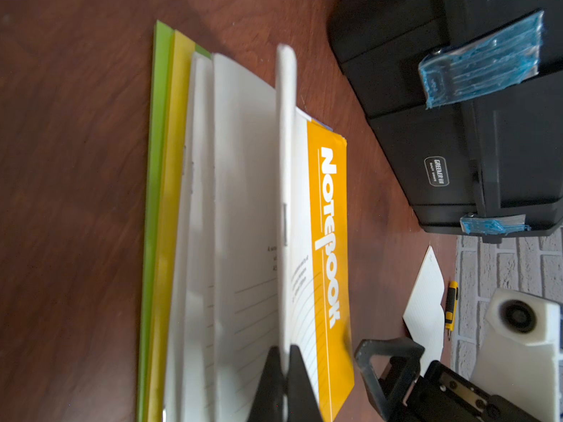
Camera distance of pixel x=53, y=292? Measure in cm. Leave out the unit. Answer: 8.9
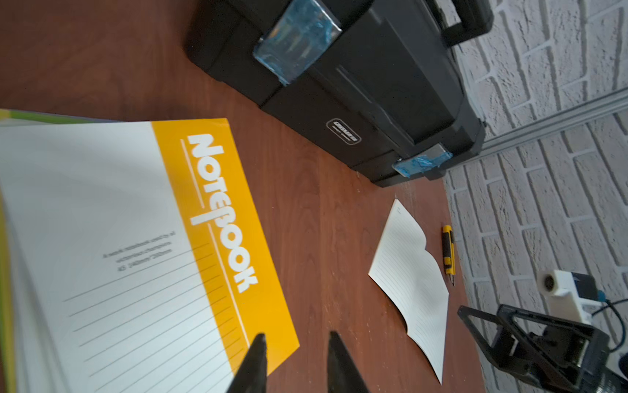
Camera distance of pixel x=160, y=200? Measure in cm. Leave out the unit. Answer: 17.2
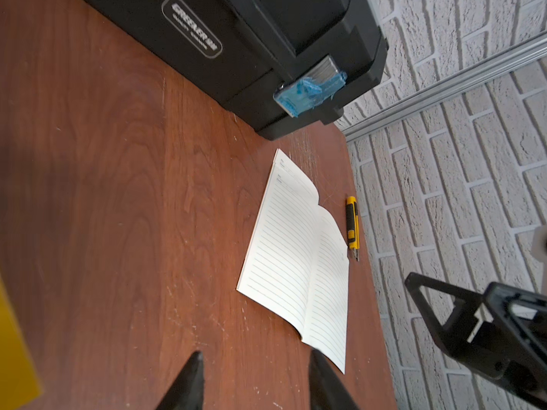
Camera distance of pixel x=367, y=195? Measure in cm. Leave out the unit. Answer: 78.4
